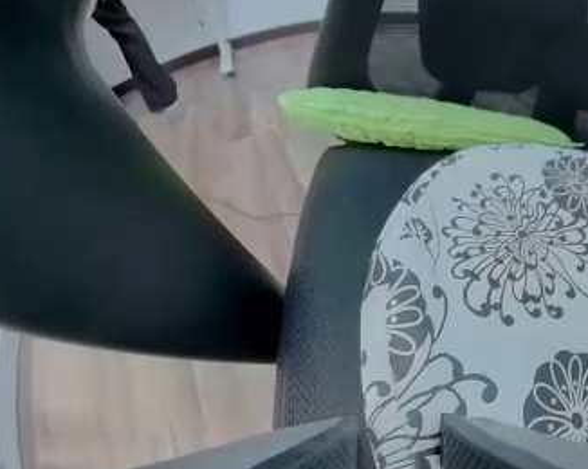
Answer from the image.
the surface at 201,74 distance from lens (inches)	68.3
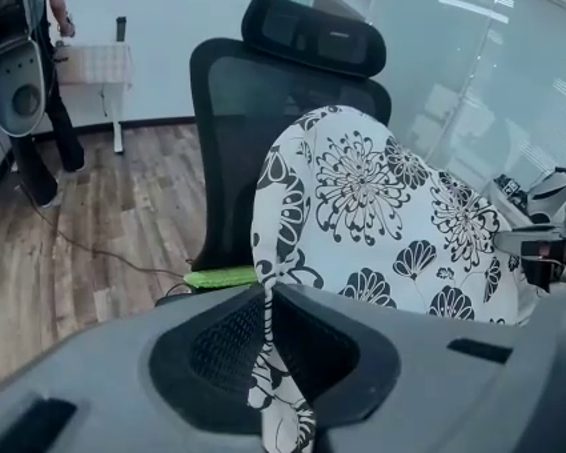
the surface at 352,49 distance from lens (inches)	13.9
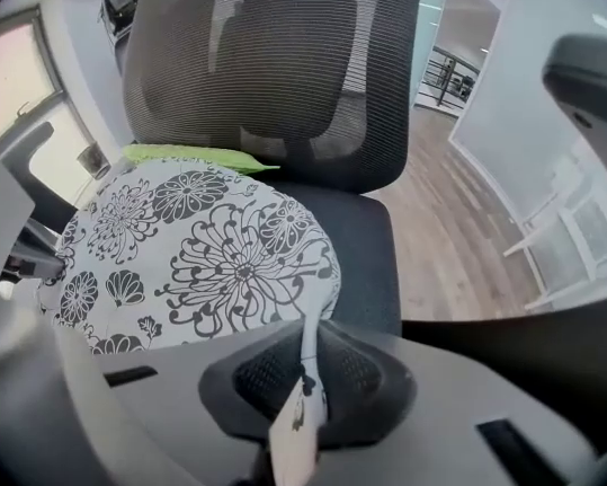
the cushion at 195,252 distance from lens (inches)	5.9
